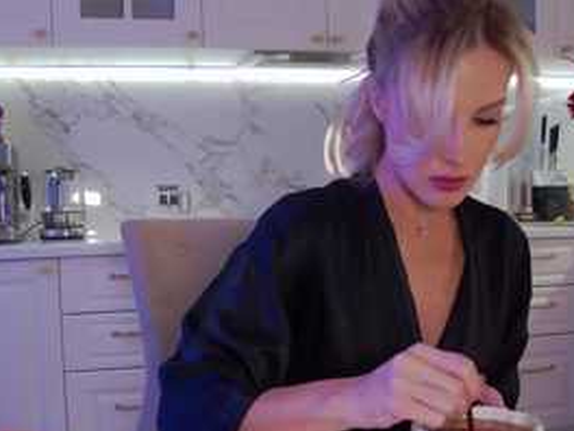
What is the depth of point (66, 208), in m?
2.508
